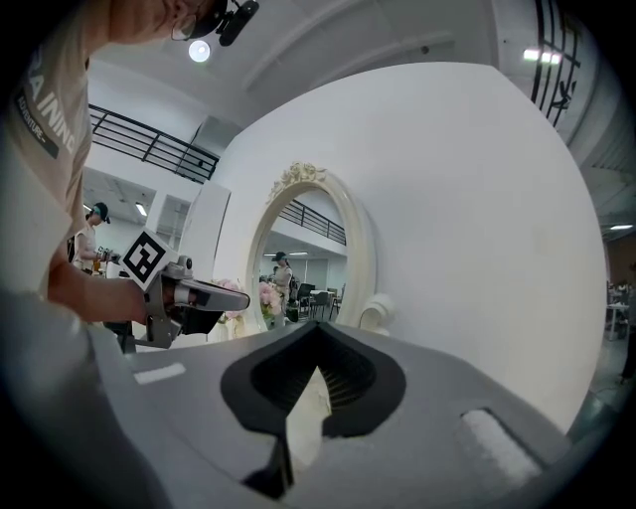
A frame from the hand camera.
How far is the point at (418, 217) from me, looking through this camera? approx. 0.29 m
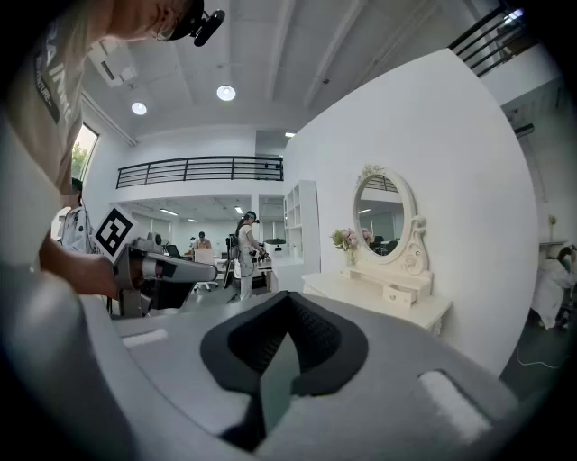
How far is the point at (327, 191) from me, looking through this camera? approx. 1.56 m
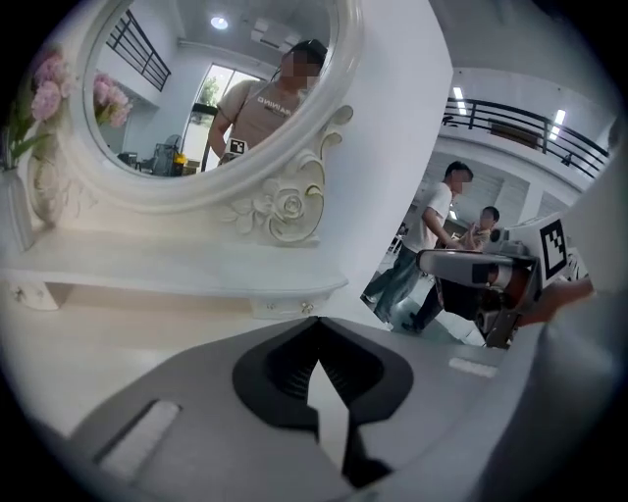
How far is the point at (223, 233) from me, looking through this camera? approx. 0.24 m
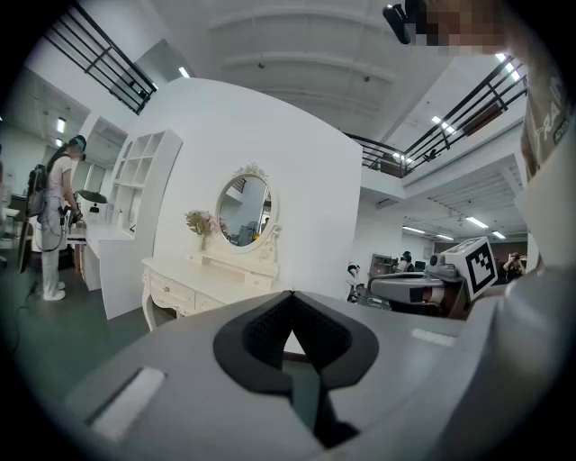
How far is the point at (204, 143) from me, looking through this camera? approx. 1.11 m
